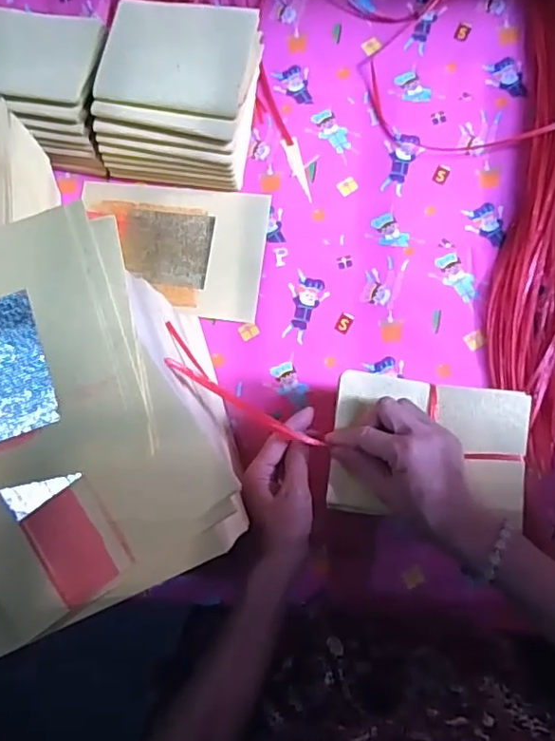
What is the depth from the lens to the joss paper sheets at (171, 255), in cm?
67.5
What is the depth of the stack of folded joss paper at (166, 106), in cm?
64.8
